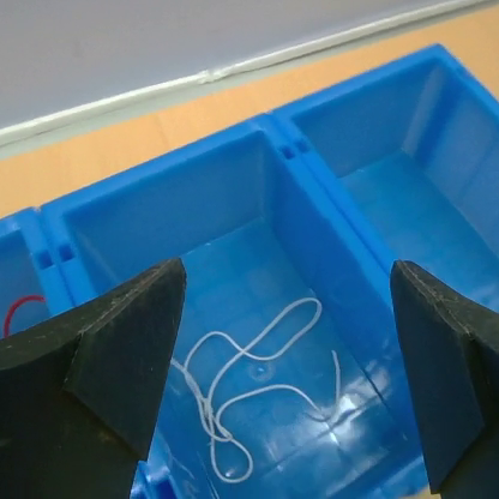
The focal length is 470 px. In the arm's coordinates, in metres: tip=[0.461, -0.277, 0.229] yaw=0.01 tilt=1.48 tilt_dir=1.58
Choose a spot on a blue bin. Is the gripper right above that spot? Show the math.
Blue bin: pixel (444, 186)
Where the gripper would land: (282, 407)
Error right in the image ≈ 0.137 m
Error up in the image ≈ 0.182 m
Image right, in the arm's axes = (cos(yaw), sin(yaw)) = (cos(0.01), sin(0.01)) = (1.000, 0.010)
Image up, in the arm's axes = (-sin(yaw), cos(yaw)) = (-0.010, 1.000)
Move = error right × image right + error up × image up = 0.137 × (1.000, 0.010) + 0.182 × (-0.010, 1.000) = (0.135, 0.183) m
New position = tip + move = (0.461, -0.277) + (0.135, 0.183) = (0.596, -0.094) m
Distance to move = √(0.135² + 0.183²) = 0.227 m
Lined up (within 0.02 m)? 0.227 ≥ 0.02, so no
